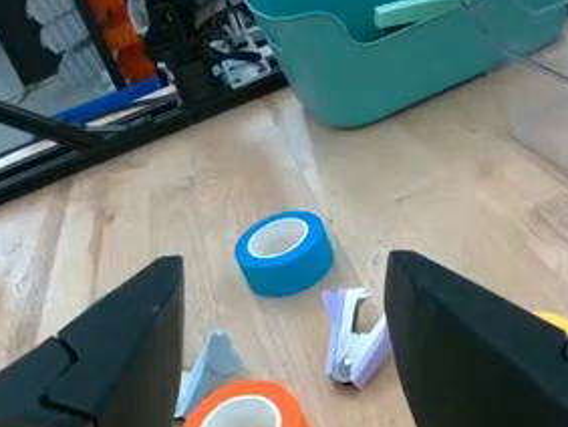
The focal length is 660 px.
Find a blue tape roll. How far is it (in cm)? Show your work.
Position in the image: (282, 246)
Edges: (243, 274), (324, 234)
Apparent span = √((324 - 243)² + (274 - 234)²) = 90 px
True span ≈ 5.9 cm
Depth = focal length · true span / apparent span = 660 · 5.9 / 90 = 43.3 cm
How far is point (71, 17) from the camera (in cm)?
284.2
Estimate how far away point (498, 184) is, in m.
0.438
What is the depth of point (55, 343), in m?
0.073
